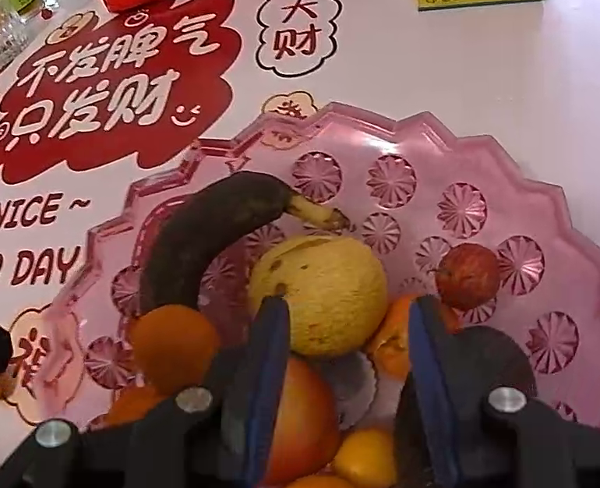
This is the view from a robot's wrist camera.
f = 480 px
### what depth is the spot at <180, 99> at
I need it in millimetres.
Around 402 millimetres.

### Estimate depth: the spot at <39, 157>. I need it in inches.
Around 16.1 inches.

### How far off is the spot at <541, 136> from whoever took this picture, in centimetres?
Around 30.1 centimetres.

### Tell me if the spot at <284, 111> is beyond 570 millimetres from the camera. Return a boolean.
False

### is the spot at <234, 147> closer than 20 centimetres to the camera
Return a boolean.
False

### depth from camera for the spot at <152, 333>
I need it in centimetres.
Around 20.3 centimetres.

